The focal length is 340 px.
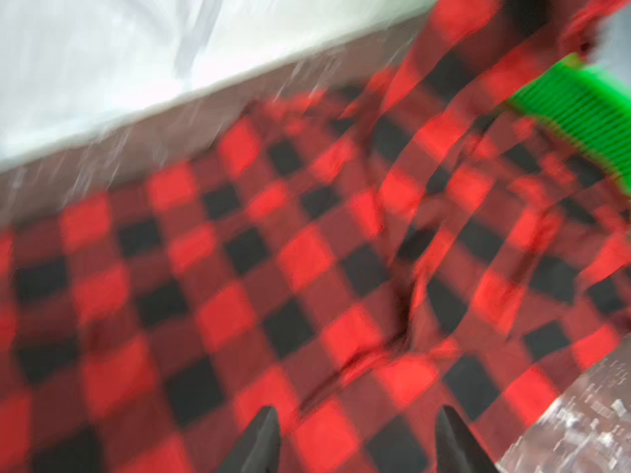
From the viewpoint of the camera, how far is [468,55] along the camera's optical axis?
24.6 centimetres

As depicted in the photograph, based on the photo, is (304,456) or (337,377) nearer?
(304,456)

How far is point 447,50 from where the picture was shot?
0.256 meters

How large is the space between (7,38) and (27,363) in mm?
274

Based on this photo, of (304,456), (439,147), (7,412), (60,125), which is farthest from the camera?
(60,125)

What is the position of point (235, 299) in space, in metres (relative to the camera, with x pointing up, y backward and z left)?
(-0.051, -0.304, 0.066)

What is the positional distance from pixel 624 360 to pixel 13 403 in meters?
0.479

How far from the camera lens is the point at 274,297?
0.988 ft

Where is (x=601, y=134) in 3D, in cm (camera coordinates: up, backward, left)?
(10.3, -32.2, -30.7)

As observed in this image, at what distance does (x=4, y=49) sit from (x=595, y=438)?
60.2 centimetres

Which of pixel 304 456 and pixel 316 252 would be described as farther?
pixel 316 252

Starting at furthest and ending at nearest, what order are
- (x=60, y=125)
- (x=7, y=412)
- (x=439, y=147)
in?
(x=60, y=125)
(x=439, y=147)
(x=7, y=412)

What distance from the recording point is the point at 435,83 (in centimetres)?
28.5

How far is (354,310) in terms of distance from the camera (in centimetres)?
28.4

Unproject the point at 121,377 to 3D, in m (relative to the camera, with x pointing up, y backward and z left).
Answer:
(-0.097, -0.270, 0.140)

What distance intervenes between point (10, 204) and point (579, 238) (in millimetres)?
530

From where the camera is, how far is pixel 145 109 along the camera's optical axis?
1.369 feet

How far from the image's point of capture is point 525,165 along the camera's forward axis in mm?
348

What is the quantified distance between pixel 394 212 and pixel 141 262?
9.25 inches

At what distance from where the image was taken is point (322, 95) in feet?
1.330

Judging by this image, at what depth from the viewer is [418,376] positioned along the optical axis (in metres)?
0.258

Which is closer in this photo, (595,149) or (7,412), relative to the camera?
(7,412)

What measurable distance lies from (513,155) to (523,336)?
0.636ft
